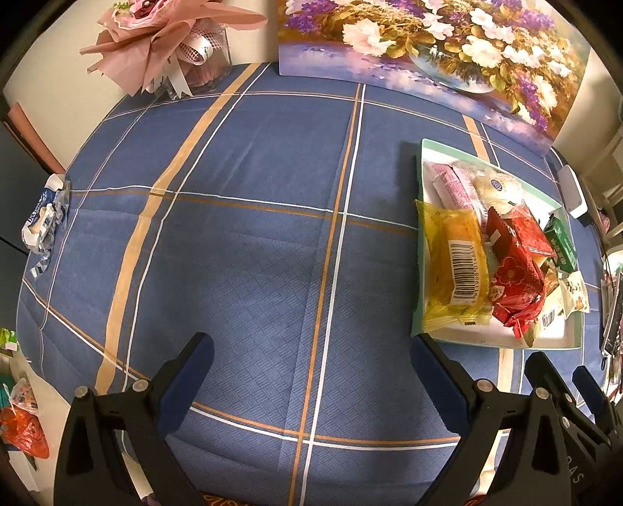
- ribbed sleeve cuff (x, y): not in frame
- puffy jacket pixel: not in frame
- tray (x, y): (423, 250)
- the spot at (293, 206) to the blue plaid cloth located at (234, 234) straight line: 66 millimeters
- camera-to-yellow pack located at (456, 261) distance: 153 millimeters
